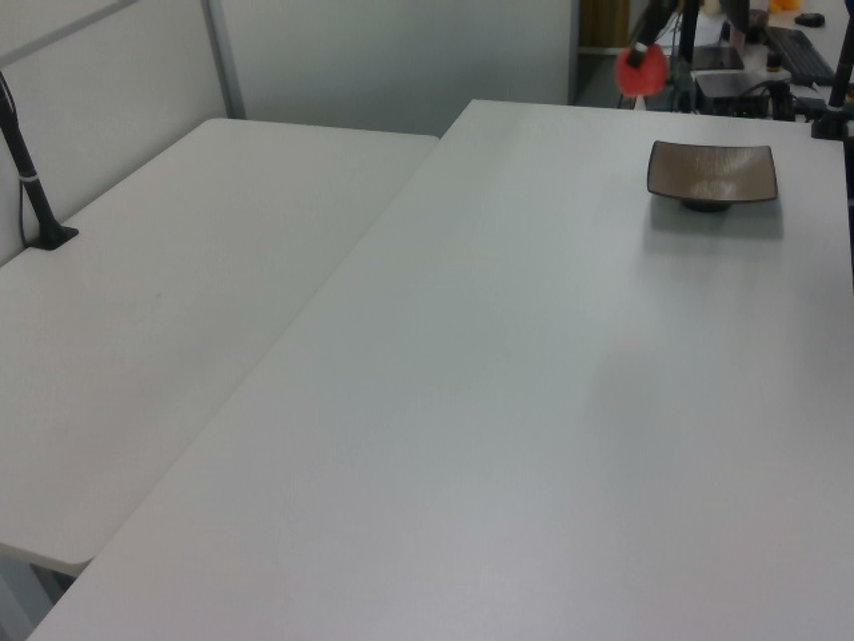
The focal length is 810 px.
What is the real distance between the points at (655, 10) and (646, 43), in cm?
5.7
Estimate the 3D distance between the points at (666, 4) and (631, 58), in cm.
9.3
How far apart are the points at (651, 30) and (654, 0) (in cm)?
7.6
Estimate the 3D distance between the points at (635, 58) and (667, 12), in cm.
8.8
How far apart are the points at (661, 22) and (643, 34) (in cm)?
3.0
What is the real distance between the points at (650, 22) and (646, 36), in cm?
2.3
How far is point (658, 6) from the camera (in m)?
1.133
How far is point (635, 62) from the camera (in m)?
1.209
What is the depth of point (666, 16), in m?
1.137
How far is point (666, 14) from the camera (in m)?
1.135
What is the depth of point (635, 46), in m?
1.203
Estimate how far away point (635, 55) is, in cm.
120.4
